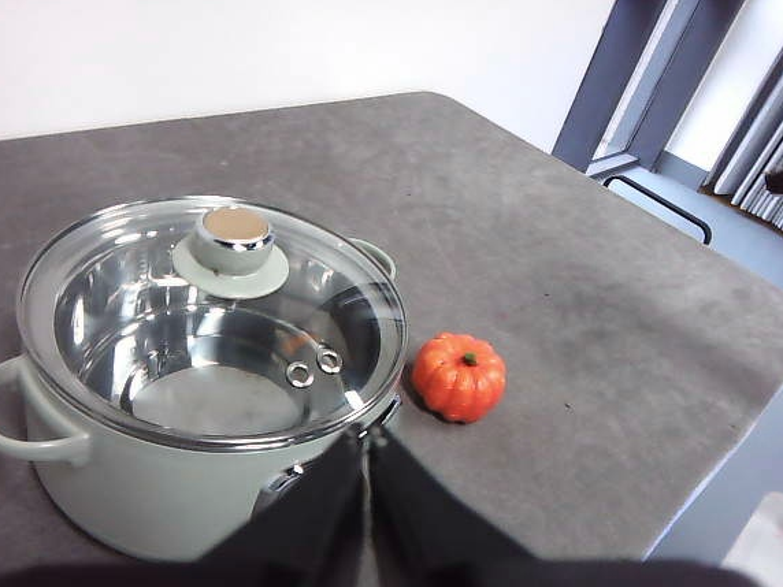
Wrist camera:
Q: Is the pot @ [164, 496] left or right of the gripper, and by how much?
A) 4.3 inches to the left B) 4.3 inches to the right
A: A)
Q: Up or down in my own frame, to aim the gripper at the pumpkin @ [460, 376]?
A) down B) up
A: A)
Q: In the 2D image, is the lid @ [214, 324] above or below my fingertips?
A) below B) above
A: B)
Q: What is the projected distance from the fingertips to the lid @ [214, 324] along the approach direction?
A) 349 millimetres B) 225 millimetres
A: A)
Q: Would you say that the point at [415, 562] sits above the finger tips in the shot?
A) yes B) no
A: B)
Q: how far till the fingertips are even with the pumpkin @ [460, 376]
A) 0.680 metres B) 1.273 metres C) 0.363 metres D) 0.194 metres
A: C)
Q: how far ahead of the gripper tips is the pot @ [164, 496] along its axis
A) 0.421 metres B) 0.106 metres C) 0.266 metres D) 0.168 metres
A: D)
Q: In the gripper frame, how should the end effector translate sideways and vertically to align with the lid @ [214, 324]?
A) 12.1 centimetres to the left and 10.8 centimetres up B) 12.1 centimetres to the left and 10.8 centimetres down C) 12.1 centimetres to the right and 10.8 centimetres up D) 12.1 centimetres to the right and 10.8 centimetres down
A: B)
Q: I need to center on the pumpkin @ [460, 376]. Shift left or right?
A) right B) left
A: A)
